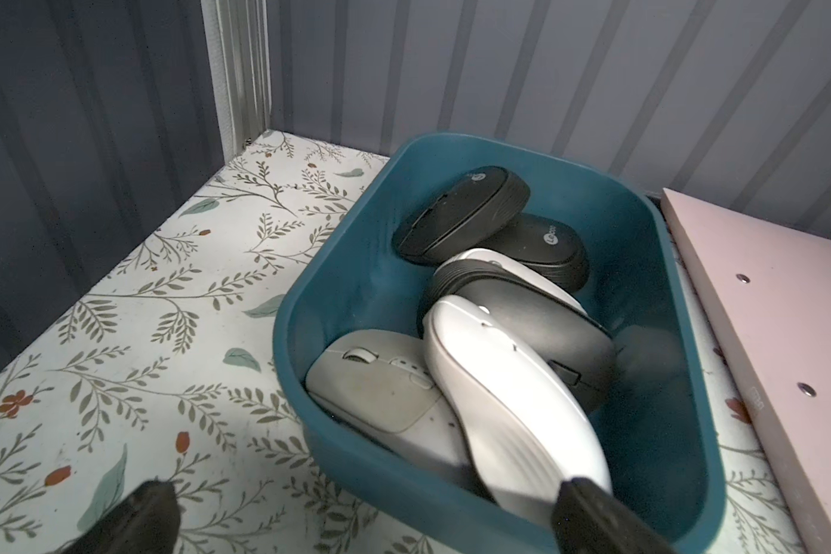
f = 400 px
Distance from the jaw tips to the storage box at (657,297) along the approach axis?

11.4 centimeters

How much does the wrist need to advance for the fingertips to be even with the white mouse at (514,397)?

4.6 centimeters

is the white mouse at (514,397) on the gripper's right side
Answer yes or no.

yes

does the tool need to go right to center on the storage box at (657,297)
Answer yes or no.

yes

